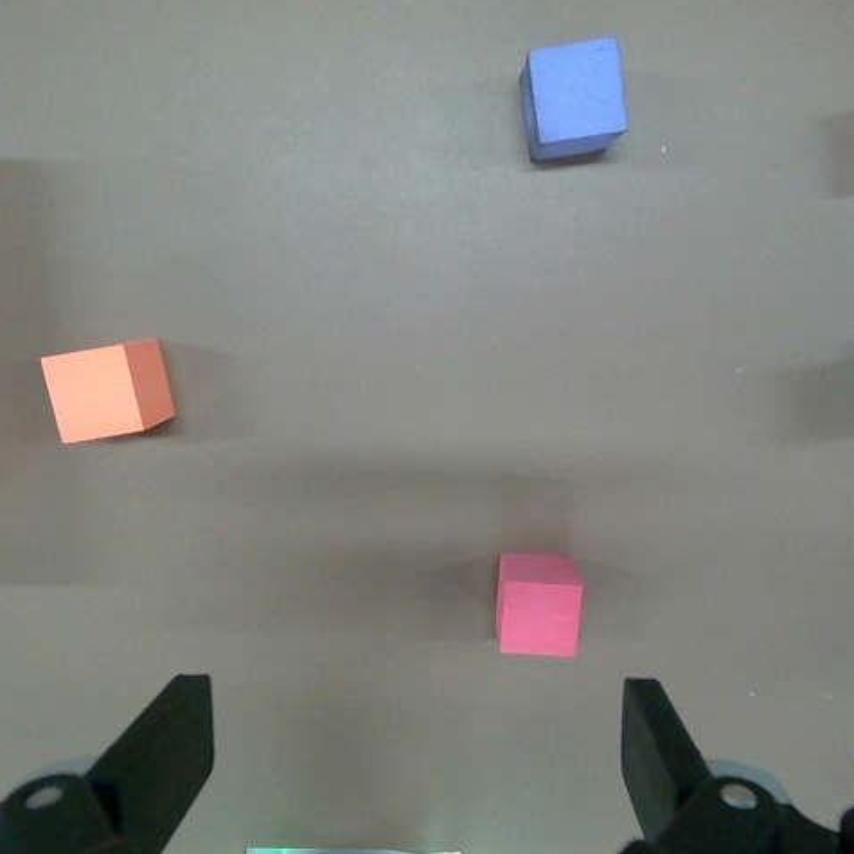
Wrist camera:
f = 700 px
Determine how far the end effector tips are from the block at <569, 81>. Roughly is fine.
42 cm
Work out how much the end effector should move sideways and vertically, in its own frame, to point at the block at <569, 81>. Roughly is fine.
8 cm right, then 26 cm up
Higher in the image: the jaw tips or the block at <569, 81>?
the block at <569, 81>
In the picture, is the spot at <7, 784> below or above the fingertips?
below
